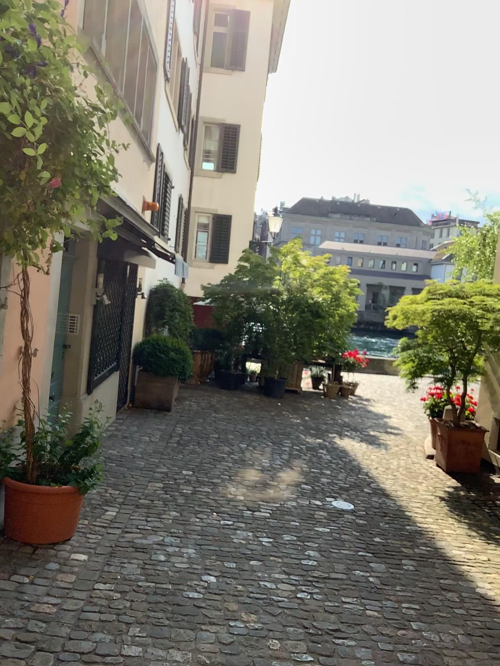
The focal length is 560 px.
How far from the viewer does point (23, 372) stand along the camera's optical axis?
3.61m

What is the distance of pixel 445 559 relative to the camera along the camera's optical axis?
378cm

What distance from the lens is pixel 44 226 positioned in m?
2.73

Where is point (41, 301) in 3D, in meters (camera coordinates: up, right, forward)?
(0.20, -1.45, 3.86)

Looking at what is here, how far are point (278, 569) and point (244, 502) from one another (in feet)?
4.18

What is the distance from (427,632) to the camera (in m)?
2.80

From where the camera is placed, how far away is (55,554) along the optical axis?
125 inches

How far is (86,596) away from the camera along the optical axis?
8.99 ft

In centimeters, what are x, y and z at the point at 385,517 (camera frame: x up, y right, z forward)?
(-153, 110, 457)

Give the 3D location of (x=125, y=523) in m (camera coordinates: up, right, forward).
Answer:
(-1.30, -0.85, 3.76)

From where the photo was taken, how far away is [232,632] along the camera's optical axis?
2584mm

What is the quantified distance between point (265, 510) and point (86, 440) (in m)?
1.62

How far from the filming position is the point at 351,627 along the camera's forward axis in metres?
2.75

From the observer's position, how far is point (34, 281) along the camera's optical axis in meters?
3.69
